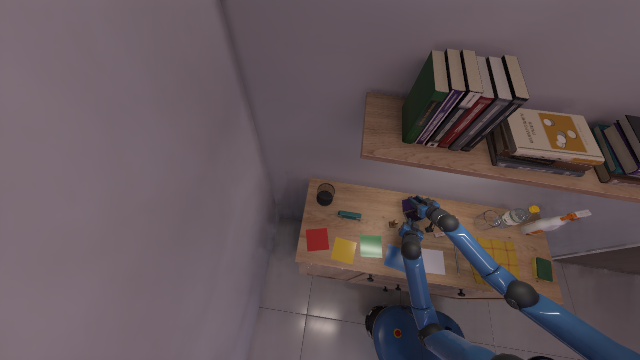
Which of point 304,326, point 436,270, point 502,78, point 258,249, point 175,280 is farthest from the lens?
point 304,326

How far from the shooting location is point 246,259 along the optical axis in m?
1.152

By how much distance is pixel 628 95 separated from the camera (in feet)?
1.996

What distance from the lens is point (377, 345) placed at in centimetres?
142.5

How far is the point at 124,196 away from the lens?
1.206 feet

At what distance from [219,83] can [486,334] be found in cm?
225.2

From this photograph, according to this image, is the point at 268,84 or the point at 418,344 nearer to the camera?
the point at 268,84

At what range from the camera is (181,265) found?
22.29 inches

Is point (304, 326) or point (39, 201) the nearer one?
point (39, 201)

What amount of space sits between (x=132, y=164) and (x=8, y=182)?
0.482 ft

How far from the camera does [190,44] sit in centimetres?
46.8

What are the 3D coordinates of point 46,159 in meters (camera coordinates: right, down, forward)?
(-0.288, -0.022, 0.257)

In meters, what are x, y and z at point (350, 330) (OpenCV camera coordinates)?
(0.210, 1.038, 1.680)

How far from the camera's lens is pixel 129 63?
1.112ft

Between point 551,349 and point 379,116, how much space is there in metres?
2.252

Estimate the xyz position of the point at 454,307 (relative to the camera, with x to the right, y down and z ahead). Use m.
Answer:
(0.987, 0.936, 1.787)

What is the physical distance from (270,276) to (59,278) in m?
1.621

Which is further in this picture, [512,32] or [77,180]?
[512,32]

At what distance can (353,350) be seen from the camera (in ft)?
5.350

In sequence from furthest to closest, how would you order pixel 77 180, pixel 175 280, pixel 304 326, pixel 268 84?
pixel 304 326 → pixel 268 84 → pixel 175 280 → pixel 77 180

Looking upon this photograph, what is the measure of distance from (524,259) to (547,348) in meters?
1.176

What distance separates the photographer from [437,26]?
53.1 cm

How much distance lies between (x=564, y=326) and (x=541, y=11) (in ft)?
2.825
